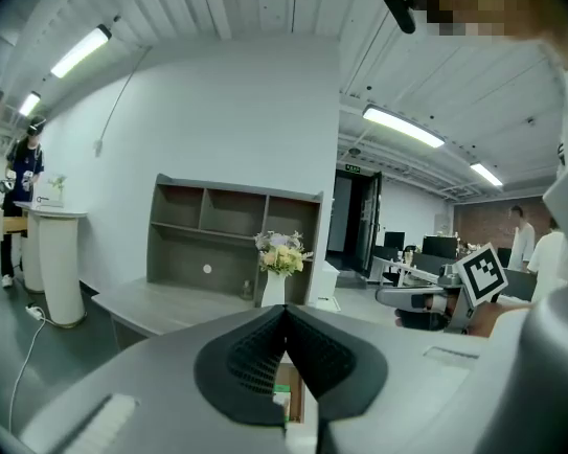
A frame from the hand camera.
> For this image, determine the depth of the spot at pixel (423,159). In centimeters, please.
235.5
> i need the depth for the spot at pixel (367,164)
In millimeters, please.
3141
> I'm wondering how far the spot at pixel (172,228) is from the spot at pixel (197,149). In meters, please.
0.495
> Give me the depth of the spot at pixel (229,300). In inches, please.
28.8
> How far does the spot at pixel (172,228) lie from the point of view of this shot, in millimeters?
800
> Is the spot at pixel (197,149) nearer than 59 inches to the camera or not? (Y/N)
Y
